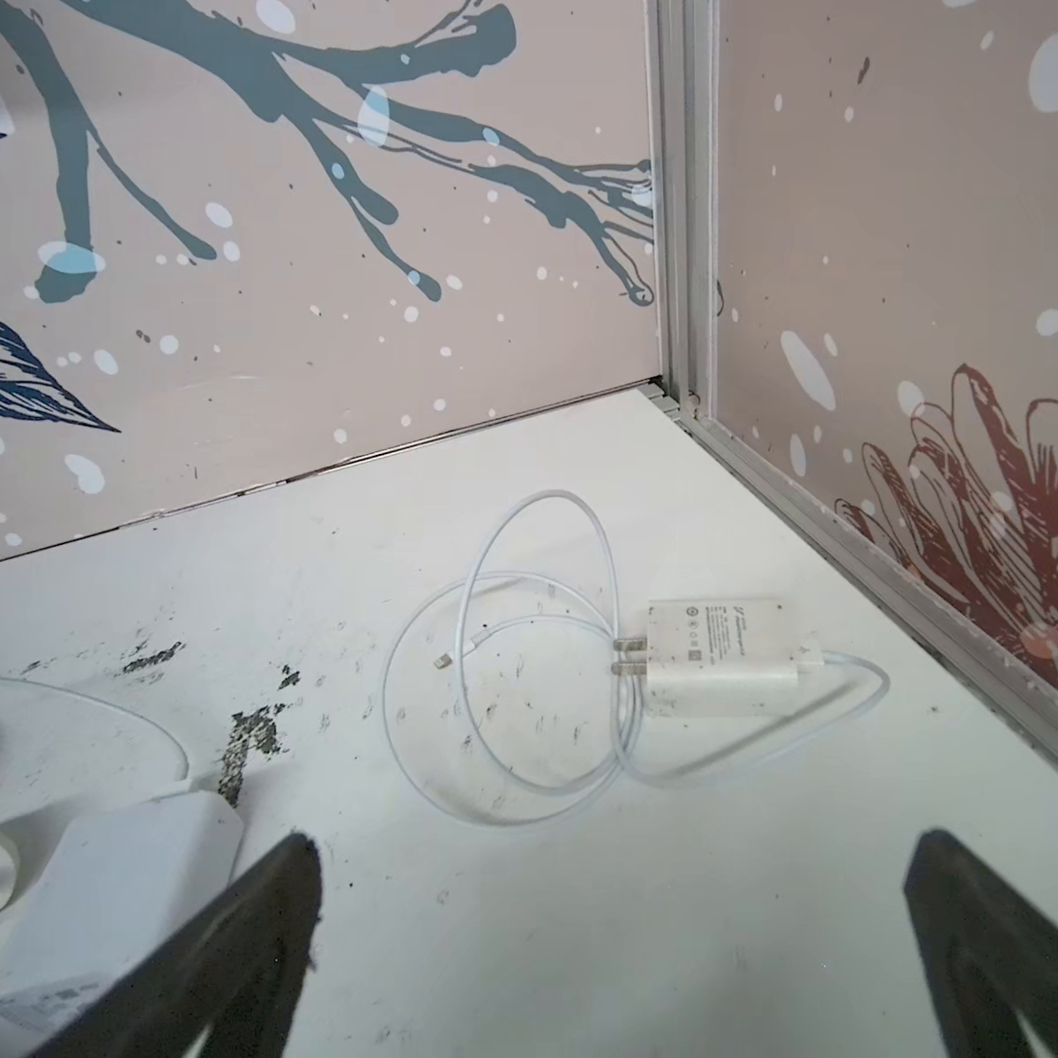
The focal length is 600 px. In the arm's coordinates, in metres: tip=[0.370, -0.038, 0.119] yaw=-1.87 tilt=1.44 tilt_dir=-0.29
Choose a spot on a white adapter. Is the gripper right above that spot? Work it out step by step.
White adapter: pixel (729, 655)
Spot straight below the gripper: below the image
Gap right in the image ~ 0.042 m
Gap up in the image ~ 0.117 m
Image right, in the arm's axes = (cos(yaw), sin(yaw)) = (cos(-1.87), sin(-1.87)) = (-0.295, -0.956)
Image up, in the arm's axes = (-sin(yaw), cos(yaw)) = (0.956, -0.295)
Move = gap right * image right + gap up * image up = 0.042 * (-0.295, -0.956) + 0.117 * (0.956, -0.295) = (0.099, -0.075) m
Goal = tip + move = (0.370, -0.038) + (0.099, -0.075) = (0.469, -0.113) m
Length of the move = sqrt(0.099**2 + (-0.075)**2) = 0.124 m
Lined up (within 0.02 m)? 0.124 >= 0.02, so no
